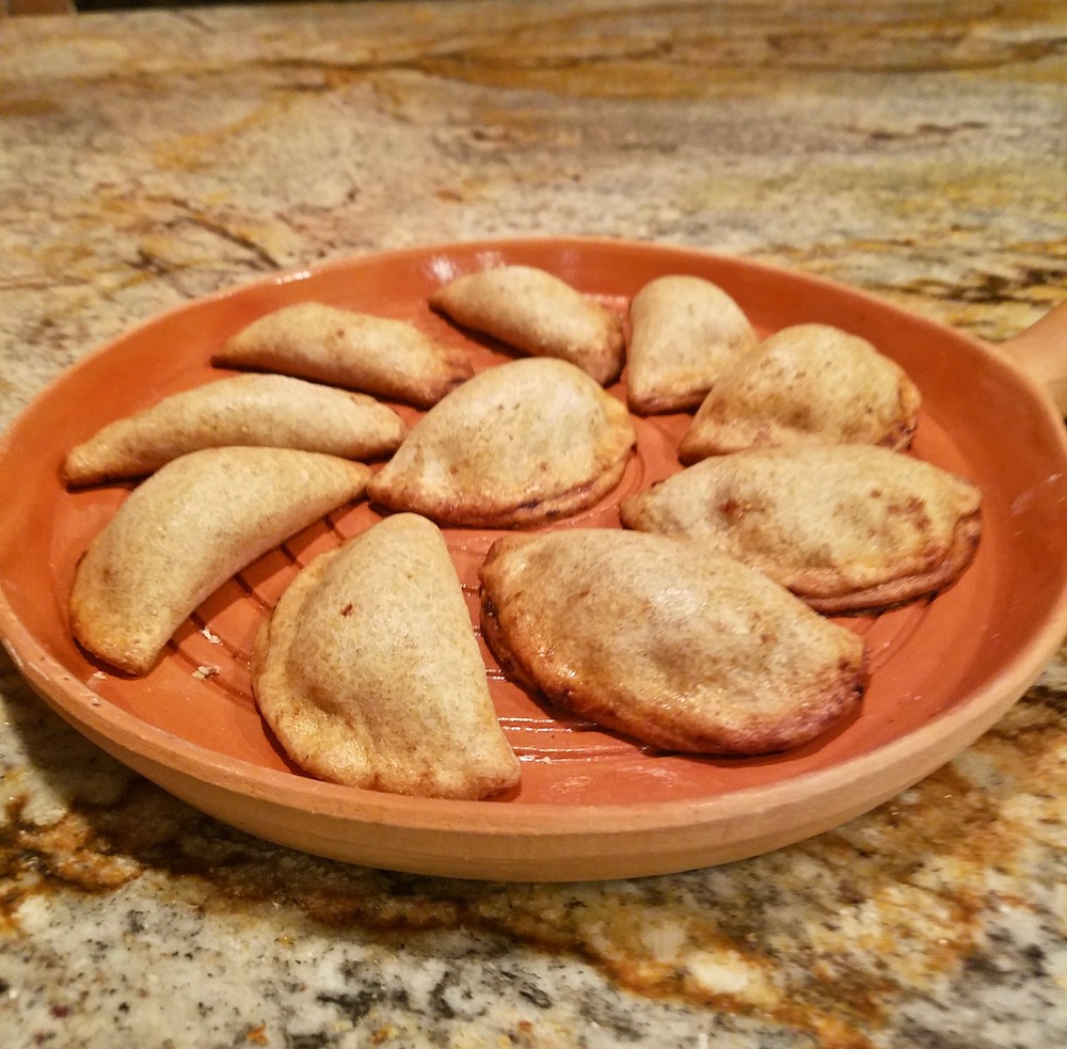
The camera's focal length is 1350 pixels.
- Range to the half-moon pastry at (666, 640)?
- Depth: 344 millimetres.
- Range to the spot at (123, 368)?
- Depth: 441 millimetres.
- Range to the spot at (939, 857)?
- Depth: 330 millimetres.
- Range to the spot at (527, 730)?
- Depth: 342 millimetres.
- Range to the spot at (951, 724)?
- Depth: 304 millimetres.
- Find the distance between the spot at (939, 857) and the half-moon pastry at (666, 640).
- Around 84 millimetres.
